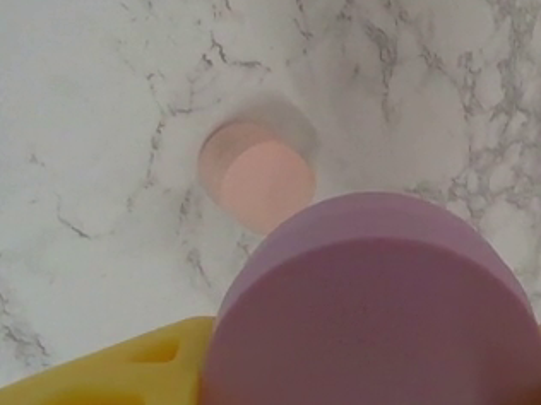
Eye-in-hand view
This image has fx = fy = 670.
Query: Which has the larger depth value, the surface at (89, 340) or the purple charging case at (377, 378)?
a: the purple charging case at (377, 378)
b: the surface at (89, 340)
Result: b: the surface at (89, 340)
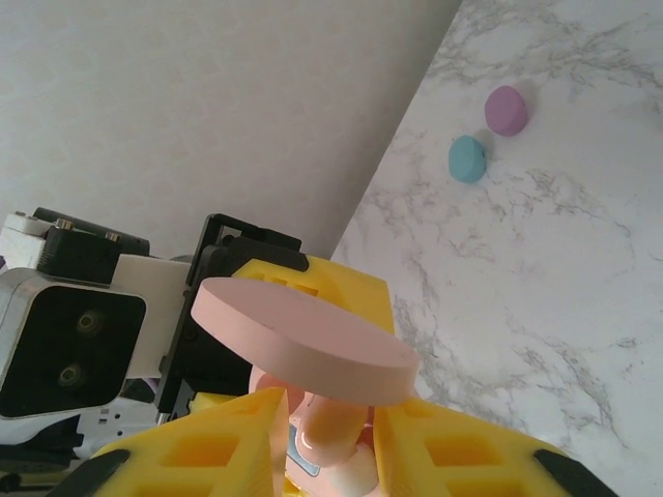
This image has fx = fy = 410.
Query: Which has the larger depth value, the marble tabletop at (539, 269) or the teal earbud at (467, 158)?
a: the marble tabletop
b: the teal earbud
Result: b: the teal earbud
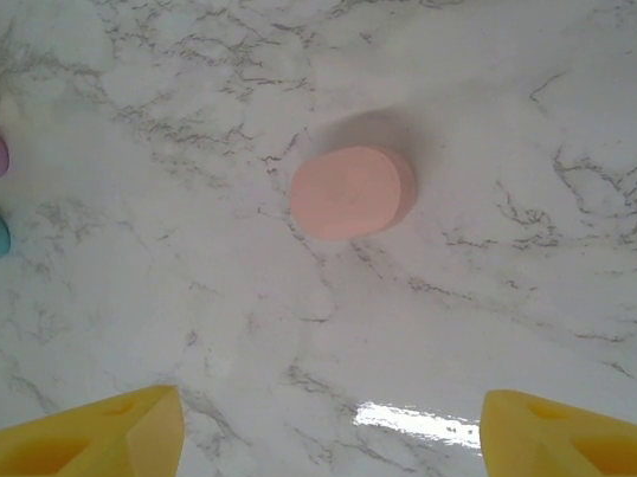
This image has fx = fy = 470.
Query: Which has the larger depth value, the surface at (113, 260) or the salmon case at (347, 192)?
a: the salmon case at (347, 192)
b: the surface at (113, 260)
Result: b: the surface at (113, 260)
